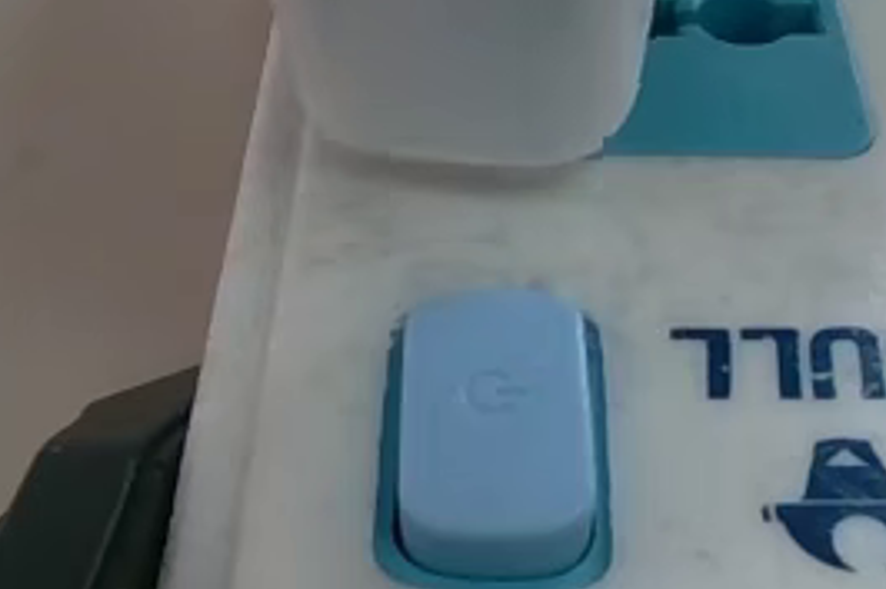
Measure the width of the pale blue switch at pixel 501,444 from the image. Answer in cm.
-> 1.1 centimeters
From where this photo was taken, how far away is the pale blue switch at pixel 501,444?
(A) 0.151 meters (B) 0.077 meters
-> B
